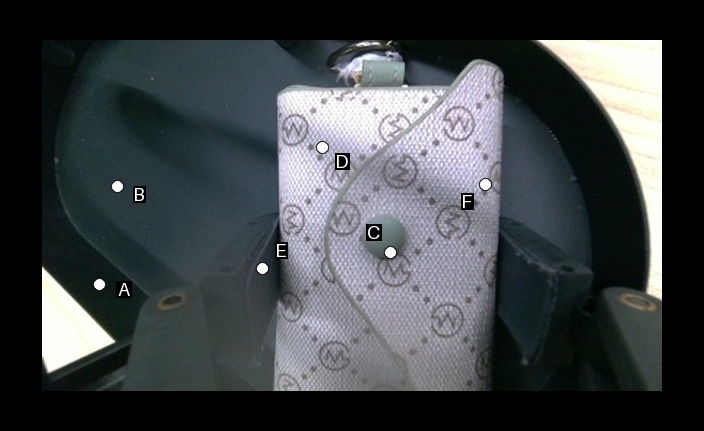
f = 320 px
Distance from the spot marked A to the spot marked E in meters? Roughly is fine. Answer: around 0.12 m
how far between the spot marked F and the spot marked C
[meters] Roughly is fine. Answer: around 0.03 m
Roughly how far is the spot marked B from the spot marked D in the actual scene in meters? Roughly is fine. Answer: around 0.15 m
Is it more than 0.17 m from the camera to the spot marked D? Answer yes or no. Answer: no
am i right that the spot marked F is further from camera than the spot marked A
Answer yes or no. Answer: no
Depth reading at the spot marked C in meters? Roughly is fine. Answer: around 0.08 m
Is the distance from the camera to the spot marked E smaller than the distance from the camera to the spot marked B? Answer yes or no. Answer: yes
